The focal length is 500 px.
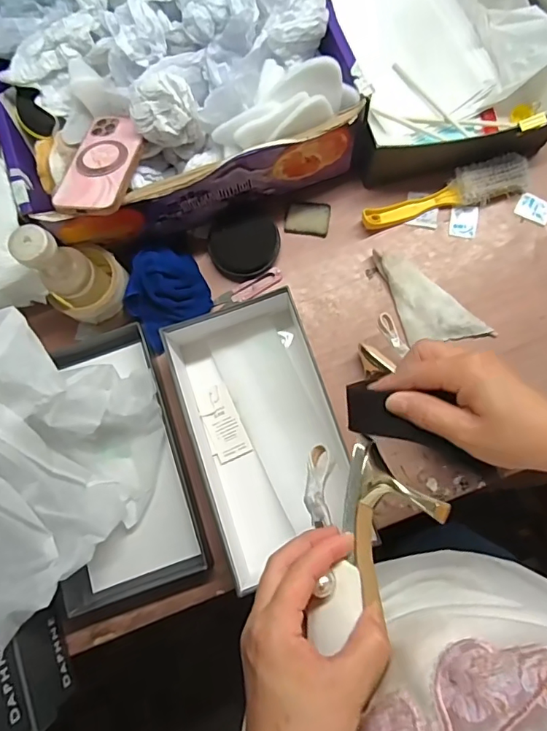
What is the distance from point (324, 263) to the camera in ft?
2.17

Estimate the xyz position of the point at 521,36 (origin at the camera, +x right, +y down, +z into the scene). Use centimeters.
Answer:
(31.0, -41.1, 59.1)

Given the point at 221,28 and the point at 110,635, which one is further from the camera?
the point at 110,635

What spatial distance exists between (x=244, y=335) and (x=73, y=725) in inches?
46.47

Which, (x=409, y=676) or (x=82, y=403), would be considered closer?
(x=409, y=676)

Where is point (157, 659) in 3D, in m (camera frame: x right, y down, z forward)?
(-0.299, 0.759, 1.340)

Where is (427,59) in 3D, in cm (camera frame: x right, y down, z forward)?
(21.0, -41.7, 65.1)

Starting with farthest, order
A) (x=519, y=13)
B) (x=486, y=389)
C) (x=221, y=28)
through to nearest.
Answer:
(x=519, y=13) > (x=221, y=28) > (x=486, y=389)

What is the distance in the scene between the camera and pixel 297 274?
65.9cm

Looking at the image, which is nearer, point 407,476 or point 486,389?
point 486,389

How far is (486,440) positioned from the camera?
317 mm

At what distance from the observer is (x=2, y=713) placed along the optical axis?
1.539ft

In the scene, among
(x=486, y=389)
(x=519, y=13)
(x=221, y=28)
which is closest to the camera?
(x=486, y=389)

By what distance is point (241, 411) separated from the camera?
62.8cm

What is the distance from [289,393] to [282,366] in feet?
0.12

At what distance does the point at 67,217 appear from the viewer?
54.3 cm

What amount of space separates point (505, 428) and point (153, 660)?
133.4cm

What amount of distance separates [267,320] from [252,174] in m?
0.18

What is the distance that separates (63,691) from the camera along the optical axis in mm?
569

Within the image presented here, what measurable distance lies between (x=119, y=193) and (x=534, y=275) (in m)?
0.52

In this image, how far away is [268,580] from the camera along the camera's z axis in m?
0.32

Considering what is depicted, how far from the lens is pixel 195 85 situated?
1.823 feet

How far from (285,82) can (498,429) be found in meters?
0.41
